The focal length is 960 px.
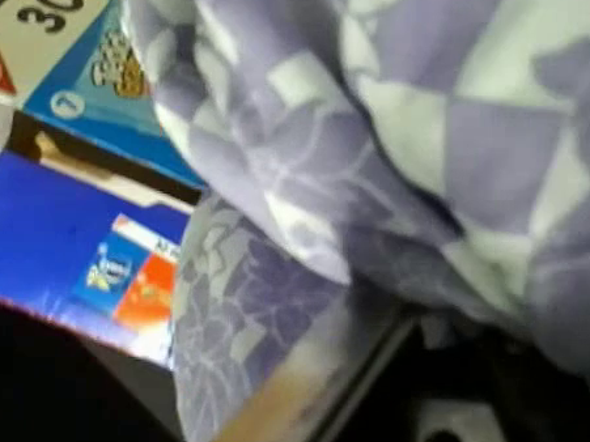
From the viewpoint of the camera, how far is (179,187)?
57.1cm

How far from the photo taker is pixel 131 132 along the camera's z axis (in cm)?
46.0

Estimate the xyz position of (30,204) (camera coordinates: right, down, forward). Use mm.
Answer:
(-143, -10, 578)

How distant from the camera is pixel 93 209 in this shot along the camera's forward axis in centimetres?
57.6

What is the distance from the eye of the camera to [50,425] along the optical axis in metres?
2.204

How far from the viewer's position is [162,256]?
0.569 m

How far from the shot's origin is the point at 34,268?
57.3cm

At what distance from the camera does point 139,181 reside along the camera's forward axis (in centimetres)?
57.5

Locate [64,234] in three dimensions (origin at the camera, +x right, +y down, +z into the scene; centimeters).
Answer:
(-12.5, 0.7, 57.5)

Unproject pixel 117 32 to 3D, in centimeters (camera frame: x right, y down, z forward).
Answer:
(-8.4, -9.2, 49.2)

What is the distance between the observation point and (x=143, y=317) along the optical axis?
568mm

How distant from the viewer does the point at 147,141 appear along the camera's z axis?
460 millimetres
